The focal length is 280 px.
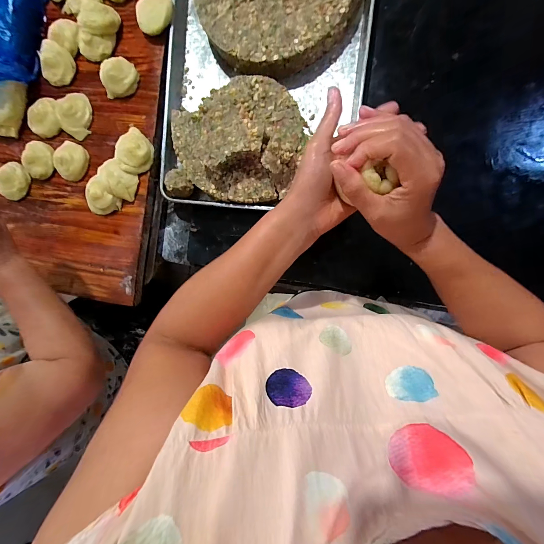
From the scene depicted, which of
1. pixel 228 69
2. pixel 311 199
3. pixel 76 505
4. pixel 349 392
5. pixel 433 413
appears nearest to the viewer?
pixel 76 505

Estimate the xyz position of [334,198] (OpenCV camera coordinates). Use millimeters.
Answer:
(66, -77, 294)

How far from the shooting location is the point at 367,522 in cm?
15.1

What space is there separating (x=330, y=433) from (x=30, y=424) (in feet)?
1.296

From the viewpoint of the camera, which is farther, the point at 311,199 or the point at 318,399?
the point at 311,199

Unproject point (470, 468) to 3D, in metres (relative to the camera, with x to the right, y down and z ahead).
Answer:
(0.117, 0.116, 0.163)

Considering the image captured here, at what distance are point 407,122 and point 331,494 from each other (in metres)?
0.277

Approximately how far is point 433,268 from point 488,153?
0.454 m

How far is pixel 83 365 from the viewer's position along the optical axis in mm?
445

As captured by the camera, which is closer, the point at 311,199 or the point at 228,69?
the point at 311,199

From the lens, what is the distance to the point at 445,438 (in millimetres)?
179

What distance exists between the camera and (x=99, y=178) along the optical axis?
60.2cm

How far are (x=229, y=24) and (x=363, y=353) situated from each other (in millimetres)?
653

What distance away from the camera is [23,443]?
34.7 cm

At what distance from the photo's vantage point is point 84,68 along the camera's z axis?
643mm

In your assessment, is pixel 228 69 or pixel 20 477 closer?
pixel 20 477

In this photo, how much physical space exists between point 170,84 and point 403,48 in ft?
1.627

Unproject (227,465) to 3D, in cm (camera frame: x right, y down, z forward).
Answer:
(-2.6, 11.2, 16.1)

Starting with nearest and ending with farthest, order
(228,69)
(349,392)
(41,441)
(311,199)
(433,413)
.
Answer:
1. (433,413)
2. (349,392)
3. (311,199)
4. (41,441)
5. (228,69)

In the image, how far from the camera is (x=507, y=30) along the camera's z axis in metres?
0.534

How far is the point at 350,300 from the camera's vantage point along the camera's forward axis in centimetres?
42.3

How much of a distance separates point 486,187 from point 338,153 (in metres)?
0.506

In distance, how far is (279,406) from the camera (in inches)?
7.81
